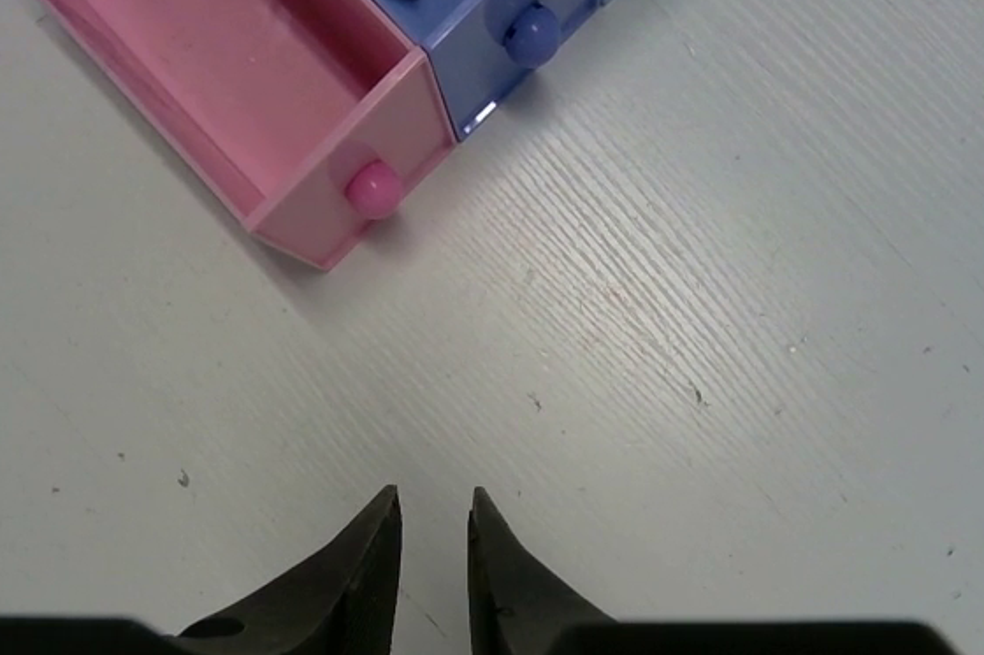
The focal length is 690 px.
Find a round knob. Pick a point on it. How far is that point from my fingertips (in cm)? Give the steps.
Where the fingertips would meet: at (433, 503), depth: about 14.9 cm
Round knob: at (375, 192), depth: about 23.3 cm
Ahead = object depth - fingertip depth = 23.3 - 14.9 = 8.4 cm
Right of the fingertips: about -2.3 cm
Down from the fingertips: about -9.6 cm
Total distance = sqrt(ahead^2 + right^2 + down^2) = sqrt(8.4^2 + (-2.3)^2 + (-9.6)^2) = 13.0 cm
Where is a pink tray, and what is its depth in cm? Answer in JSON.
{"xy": [283, 95], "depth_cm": 27.5}
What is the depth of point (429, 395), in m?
0.277
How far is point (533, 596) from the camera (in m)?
0.088
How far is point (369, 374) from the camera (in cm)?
27.9
